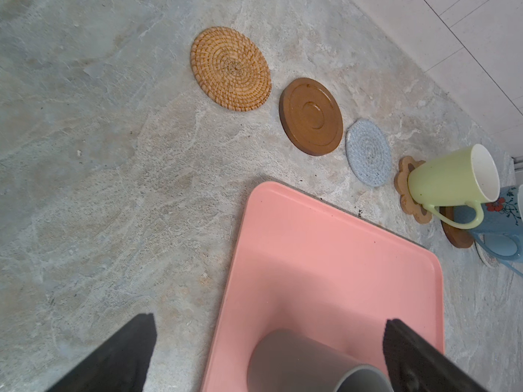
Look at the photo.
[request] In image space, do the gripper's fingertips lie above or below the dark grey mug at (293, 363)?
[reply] above
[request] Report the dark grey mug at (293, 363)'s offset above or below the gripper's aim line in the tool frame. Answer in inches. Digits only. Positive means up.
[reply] -5.5
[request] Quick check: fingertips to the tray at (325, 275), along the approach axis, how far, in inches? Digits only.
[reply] 7.0
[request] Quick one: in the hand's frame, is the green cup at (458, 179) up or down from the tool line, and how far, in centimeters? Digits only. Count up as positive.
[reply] -7.9
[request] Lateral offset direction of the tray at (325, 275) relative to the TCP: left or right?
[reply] right
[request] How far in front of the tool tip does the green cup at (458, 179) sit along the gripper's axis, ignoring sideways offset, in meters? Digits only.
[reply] 0.280
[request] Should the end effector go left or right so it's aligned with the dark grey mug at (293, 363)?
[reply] right
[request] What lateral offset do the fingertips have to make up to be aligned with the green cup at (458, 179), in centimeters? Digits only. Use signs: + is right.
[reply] 29.5
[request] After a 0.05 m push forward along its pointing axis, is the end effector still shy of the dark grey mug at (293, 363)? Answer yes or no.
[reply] yes
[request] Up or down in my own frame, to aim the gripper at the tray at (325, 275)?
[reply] down
